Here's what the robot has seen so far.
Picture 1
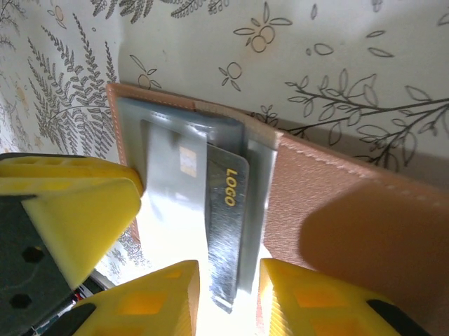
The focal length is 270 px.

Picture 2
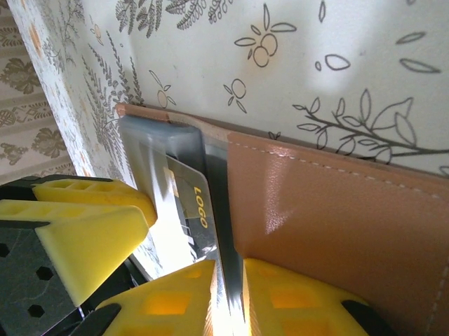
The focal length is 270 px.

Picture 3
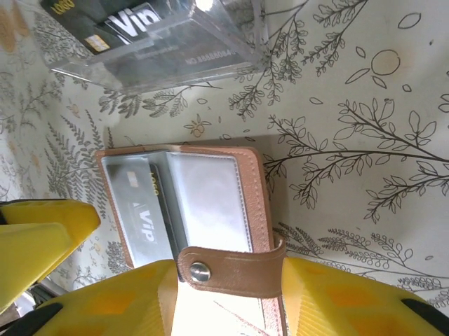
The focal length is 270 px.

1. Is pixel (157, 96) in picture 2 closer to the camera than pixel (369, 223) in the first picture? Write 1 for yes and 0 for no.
0
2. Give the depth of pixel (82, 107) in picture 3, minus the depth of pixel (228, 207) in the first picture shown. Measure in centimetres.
12.0 cm
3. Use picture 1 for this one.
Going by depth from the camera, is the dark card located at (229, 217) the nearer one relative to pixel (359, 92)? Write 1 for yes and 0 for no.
0
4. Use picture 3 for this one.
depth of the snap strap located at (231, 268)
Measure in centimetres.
approx. 11.9 cm
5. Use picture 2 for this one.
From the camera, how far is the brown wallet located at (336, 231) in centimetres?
approx. 6.3 cm
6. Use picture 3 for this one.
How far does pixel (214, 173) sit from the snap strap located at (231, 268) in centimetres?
approx. 4.5 cm
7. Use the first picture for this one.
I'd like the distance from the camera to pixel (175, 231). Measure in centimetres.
approx. 13.1 cm
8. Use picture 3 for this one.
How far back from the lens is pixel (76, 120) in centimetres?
approx. 22.8 cm
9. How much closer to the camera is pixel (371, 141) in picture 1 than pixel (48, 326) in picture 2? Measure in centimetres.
3.3 cm
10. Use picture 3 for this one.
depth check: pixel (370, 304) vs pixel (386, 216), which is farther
pixel (386, 216)
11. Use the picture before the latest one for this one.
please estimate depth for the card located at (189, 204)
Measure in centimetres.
approx. 10.3 cm
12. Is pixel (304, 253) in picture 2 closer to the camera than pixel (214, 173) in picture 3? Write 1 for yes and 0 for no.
1
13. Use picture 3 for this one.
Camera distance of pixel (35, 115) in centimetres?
approx. 26.8 cm
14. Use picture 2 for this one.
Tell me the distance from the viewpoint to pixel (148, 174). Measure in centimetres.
approx. 12.8 cm
